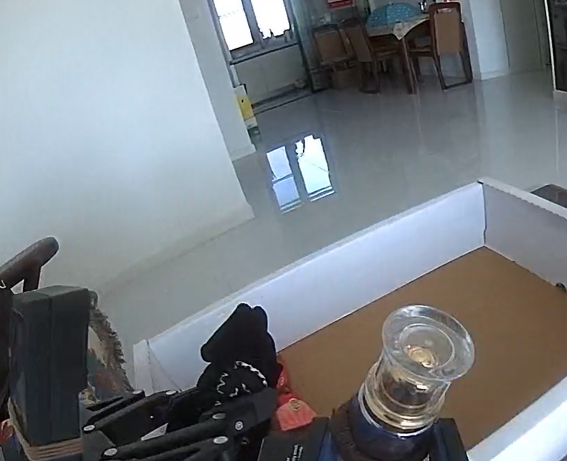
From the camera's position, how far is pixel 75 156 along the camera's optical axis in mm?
1910

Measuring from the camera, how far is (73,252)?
80.59 inches

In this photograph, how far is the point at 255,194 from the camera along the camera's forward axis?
286.0 centimetres

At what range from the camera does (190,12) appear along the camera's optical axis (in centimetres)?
320.2

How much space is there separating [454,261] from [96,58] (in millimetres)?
1917

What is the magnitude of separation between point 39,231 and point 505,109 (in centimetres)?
332.2

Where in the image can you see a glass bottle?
(413, 379)

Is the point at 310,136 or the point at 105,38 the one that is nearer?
the point at 105,38

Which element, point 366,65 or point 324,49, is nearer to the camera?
point 366,65

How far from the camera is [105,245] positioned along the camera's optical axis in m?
2.105

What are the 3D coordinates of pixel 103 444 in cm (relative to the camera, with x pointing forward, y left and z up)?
(17.7, 9.3, -9.6)

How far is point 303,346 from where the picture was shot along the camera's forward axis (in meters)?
0.496

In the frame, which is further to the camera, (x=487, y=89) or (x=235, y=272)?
(x=487, y=89)

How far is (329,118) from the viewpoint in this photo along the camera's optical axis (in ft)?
13.801

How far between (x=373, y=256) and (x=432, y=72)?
4.471 m

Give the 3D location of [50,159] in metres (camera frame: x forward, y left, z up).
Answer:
(1.863, 1.153, 0.400)

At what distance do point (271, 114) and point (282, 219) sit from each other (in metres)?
3.203

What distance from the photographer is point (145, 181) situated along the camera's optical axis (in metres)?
2.089
